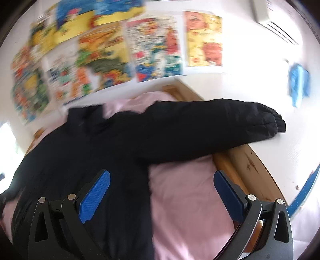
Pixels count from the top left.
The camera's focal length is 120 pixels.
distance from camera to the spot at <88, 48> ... 17.5 inches
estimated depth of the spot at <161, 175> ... 12.0 inches
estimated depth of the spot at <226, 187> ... 3.2 inches
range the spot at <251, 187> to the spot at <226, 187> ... 8.2 inches
